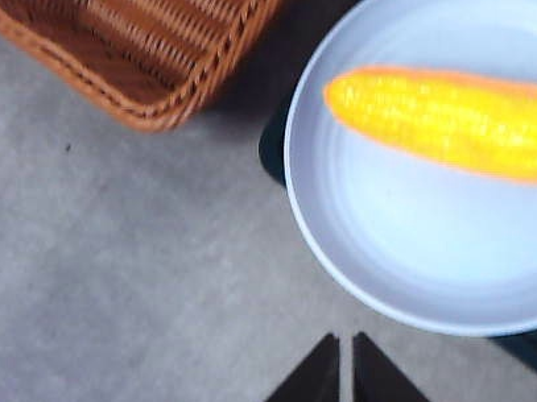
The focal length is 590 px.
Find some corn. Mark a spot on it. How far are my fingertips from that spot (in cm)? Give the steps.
Where the fingertips would meet: pixel (347, 350), depth: about 12.3 cm
Corn: pixel (519, 131), depth: about 27.5 cm
Forward = object depth - fingertip depth = 27.5 - 12.3 = 15.2 cm
Right of the fingertips: about 8.0 cm
Down from the fingertips: about -6.5 cm
Total distance = sqrt(forward^2 + right^2 + down^2) = sqrt(15.2^2 + 8.0^2 + (-6.5)^2) = 18.4 cm
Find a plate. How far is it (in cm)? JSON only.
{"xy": [454, 252], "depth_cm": 31.4}
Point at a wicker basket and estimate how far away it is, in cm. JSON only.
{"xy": [143, 4], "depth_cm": 39.7}
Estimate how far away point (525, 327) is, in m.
0.27
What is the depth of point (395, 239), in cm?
32.3
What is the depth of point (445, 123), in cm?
28.9
